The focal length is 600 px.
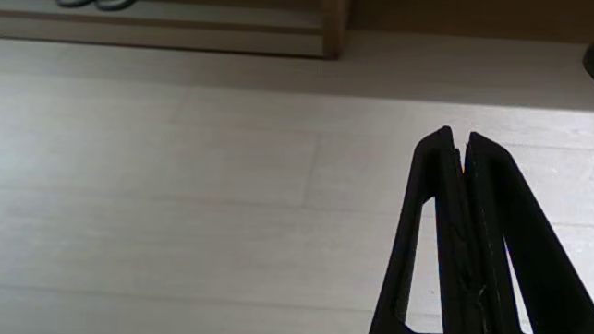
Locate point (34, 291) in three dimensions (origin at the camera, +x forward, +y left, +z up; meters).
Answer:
(0.945, 0.369, -0.179)

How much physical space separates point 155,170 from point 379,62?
1.722 feet

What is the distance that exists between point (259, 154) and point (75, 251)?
33.6 cm

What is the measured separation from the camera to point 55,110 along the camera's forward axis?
126.5cm

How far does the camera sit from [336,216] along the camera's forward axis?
1.00 metres

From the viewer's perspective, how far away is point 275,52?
53.25 inches

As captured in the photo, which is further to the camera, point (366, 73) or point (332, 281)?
point (366, 73)

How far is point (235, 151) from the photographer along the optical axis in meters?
1.14

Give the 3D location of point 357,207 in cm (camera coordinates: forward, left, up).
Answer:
(101.0, -10.4, -6.7)

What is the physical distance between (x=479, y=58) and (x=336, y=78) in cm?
33.0

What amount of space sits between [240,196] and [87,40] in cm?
61.5

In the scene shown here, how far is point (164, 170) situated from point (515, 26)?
876 mm

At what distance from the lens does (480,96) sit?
1.21m

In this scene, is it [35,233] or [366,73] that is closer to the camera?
[35,233]

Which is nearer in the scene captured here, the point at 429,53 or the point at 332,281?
the point at 332,281

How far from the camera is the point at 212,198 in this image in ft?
3.46

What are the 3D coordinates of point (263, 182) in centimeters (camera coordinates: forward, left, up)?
(107.5, 5.2, -2.6)

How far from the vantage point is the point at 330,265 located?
92.6cm

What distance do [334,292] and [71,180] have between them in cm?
51.6

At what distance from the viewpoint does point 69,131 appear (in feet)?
3.98

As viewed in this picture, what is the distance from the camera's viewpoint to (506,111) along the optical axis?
45.84 inches
